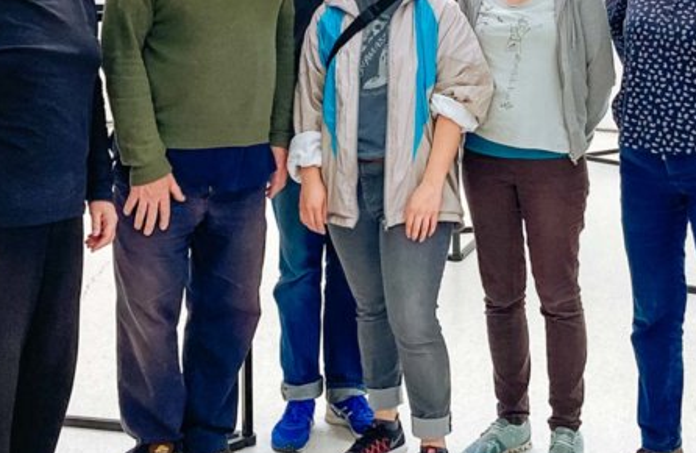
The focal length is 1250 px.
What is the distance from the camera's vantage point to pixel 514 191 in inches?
127

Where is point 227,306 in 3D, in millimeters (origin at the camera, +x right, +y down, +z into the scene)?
(-307, 202, 3206)

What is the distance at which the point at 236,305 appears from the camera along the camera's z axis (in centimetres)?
320

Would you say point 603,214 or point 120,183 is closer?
point 120,183

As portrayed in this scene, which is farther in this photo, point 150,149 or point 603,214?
point 603,214

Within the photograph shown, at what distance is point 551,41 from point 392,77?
0.43 meters

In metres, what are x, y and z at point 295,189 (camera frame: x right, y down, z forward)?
(-0.14, -0.10, 3.38)

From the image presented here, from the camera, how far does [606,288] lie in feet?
17.9

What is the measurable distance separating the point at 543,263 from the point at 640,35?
636 mm

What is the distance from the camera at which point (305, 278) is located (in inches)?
139

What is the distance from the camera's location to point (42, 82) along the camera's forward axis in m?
2.63

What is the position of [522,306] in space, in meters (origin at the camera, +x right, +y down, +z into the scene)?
(0.47, 0.22, 3.39)

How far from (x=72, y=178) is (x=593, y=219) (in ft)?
15.2

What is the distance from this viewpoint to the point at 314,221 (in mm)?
3124

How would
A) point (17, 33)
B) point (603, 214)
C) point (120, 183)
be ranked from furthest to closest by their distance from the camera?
point (603, 214) → point (120, 183) → point (17, 33)

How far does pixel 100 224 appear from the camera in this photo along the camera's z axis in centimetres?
290

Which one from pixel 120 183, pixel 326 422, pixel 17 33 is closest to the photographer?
pixel 17 33

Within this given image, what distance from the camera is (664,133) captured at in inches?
118

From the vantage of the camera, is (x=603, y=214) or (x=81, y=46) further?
(x=603, y=214)

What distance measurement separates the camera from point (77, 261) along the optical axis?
9.34ft

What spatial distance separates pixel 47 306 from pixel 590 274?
3381 mm

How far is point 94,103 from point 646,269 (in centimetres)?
143

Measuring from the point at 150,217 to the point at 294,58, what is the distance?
1.90ft
